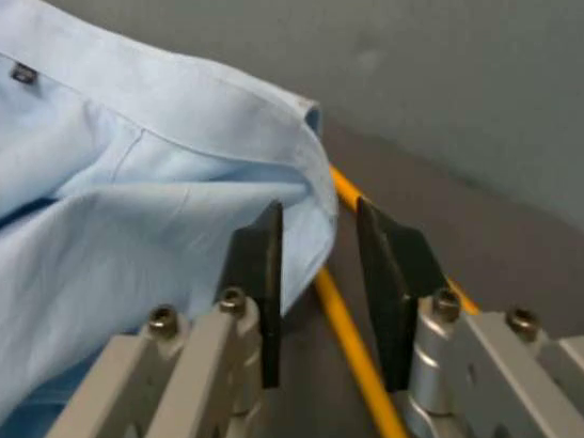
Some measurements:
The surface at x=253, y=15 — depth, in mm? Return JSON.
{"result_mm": 342}
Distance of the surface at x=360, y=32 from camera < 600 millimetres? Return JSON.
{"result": true}
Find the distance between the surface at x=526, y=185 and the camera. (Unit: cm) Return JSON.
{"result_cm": 32.5}
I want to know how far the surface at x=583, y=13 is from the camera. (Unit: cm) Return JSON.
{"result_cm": 24.9}
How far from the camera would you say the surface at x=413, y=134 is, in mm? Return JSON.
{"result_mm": 341}
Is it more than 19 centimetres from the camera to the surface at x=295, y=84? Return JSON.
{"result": true}
